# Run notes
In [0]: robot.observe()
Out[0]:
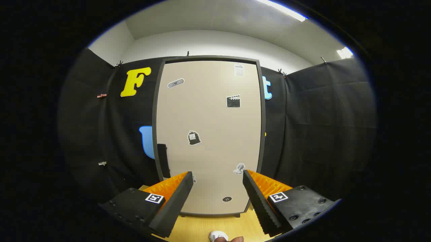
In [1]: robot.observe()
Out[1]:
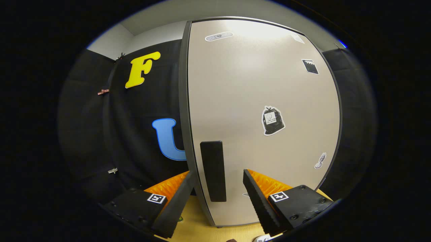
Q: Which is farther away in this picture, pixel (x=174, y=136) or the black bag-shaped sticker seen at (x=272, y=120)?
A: pixel (x=174, y=136)
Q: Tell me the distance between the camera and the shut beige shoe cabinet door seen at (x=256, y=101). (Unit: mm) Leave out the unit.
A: 177
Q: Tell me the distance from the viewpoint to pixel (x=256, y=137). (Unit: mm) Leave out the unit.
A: 185
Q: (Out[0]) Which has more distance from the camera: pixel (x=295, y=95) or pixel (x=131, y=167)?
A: pixel (x=295, y=95)
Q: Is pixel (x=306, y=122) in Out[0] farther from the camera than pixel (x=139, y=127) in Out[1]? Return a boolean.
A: True
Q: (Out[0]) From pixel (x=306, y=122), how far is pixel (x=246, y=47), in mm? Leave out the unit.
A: 1100
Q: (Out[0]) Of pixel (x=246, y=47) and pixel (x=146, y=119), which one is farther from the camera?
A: pixel (x=246, y=47)
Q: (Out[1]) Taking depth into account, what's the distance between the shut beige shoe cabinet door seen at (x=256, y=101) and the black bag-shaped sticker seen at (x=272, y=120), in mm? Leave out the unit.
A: 51
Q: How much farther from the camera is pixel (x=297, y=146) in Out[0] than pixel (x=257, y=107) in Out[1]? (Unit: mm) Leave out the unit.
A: 628
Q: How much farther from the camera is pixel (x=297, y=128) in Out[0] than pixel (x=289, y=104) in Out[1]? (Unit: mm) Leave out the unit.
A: 635
